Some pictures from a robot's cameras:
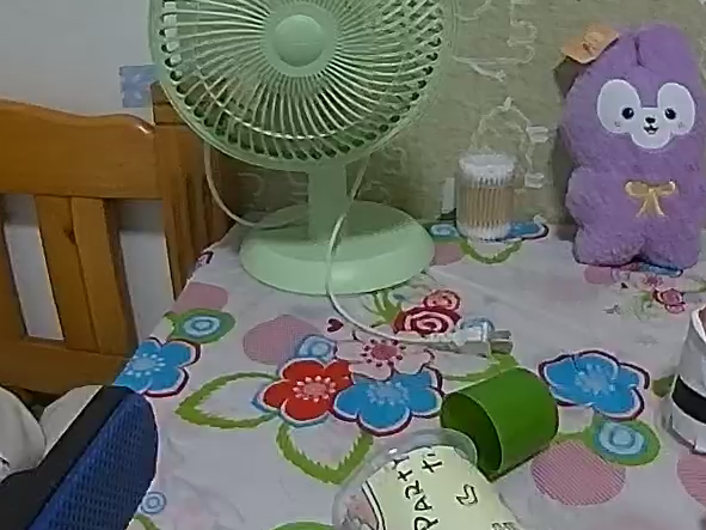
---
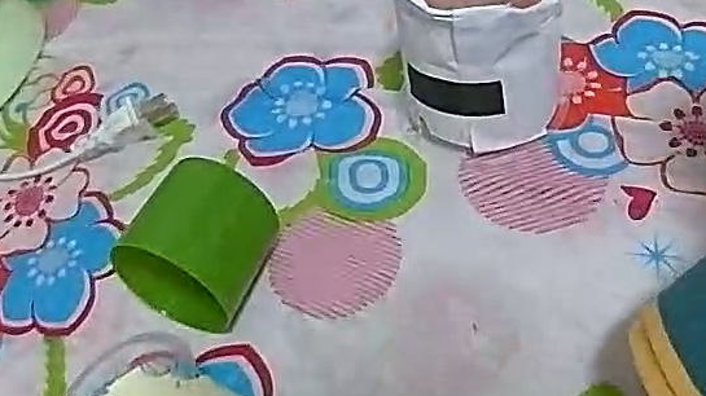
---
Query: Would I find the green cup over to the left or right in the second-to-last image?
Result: right
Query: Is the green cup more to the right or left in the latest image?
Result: left
